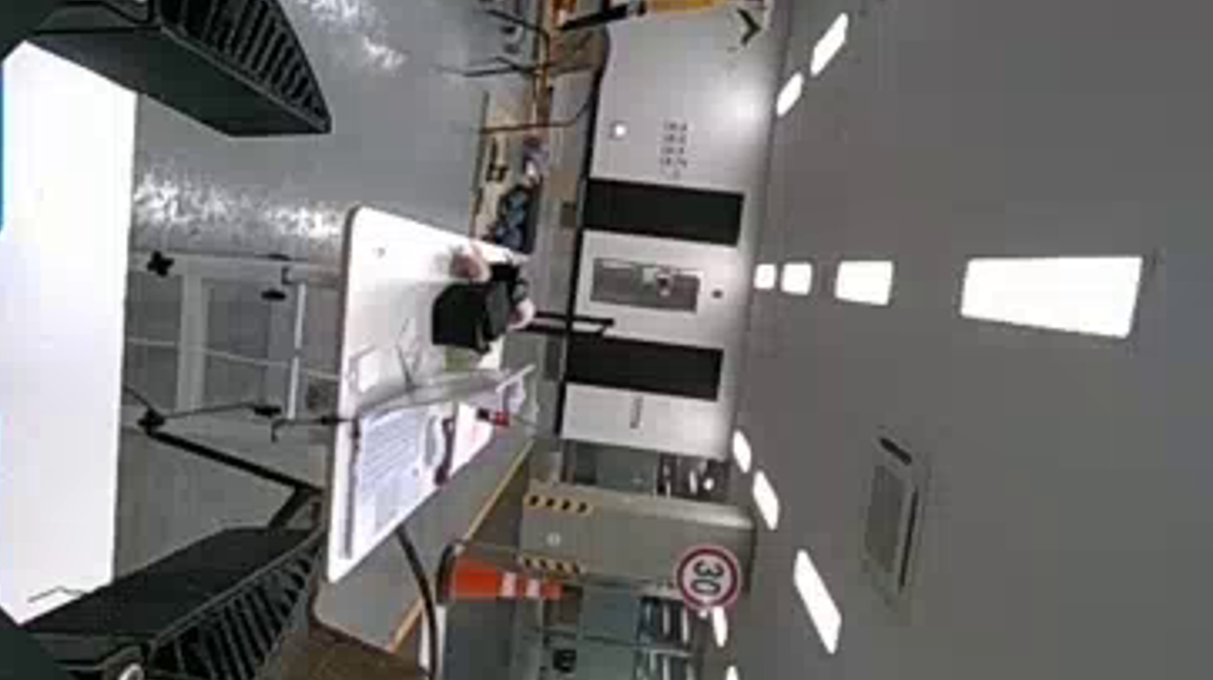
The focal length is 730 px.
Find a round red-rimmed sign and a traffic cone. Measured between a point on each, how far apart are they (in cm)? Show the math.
Round red-rimmed sign: at (712, 571), depth ≈ 508.0 cm
Traffic cone: at (484, 581), depth ≈ 481.8 cm
Gap in the image plane ≈ 155.8 cm
Depth gap = 508.0 − 481.8 = 26.2 cm
Straight-line distance = √(gap in the image plane² + depth gap²) = √(155.8² + 26.2²) = 158.0 cm
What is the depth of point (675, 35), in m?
8.948
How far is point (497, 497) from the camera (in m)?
6.976
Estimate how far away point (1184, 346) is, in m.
2.099
